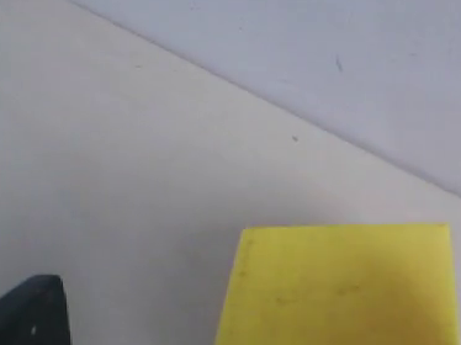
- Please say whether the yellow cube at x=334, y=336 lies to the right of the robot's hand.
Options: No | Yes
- Yes
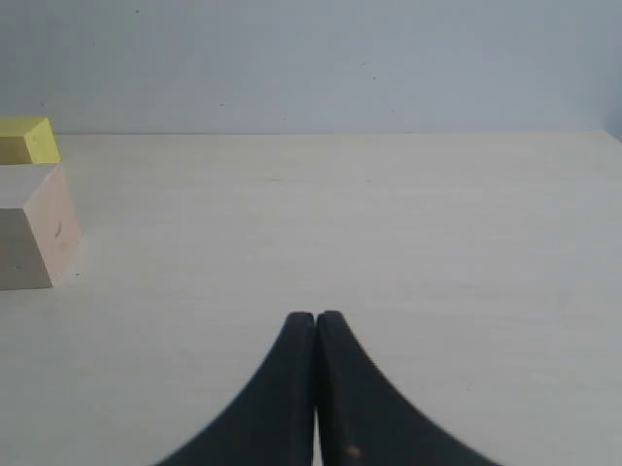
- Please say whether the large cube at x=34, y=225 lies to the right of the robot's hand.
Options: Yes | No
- No
